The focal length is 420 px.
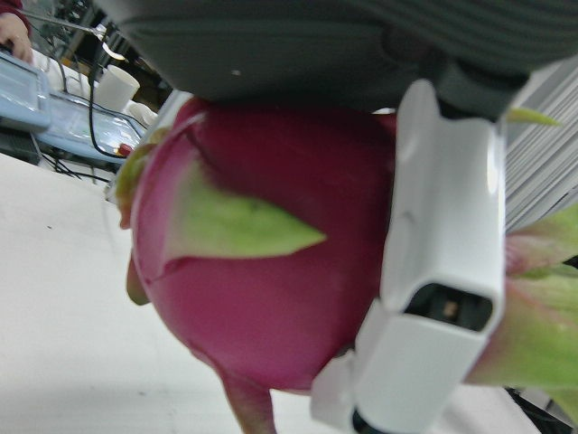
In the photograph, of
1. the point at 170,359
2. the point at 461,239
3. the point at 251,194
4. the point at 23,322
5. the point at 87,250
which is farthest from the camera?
the point at 87,250

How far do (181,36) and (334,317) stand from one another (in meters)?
0.067

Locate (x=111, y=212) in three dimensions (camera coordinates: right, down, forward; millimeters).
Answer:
(-258, -3, 602)

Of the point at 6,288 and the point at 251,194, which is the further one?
the point at 6,288

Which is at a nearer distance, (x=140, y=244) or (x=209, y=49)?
(x=209, y=49)

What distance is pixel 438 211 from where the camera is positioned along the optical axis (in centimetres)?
7.1

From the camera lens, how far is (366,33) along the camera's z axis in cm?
7.6

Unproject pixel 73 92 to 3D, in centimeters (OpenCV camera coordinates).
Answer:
(-52.2, -29.5, 100.4)

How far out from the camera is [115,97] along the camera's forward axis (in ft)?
3.517

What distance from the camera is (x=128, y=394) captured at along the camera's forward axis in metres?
0.398

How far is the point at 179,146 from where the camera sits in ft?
0.334

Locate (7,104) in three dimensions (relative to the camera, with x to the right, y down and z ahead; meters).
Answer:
(-0.414, -0.162, 0.609)

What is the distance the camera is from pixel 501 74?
0.231ft

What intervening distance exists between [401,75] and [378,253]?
3.8 cm

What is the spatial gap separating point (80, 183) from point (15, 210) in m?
0.130

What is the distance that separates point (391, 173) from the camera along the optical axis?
9.3cm

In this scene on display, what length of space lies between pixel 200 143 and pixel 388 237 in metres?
0.049

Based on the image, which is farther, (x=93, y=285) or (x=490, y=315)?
(x=93, y=285)

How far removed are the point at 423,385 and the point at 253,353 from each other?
0.043 metres

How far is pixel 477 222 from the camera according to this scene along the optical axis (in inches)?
2.77

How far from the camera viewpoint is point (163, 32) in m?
0.078

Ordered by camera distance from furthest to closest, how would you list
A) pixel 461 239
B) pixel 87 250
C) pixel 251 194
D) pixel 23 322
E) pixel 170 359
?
pixel 87 250
pixel 170 359
pixel 23 322
pixel 251 194
pixel 461 239
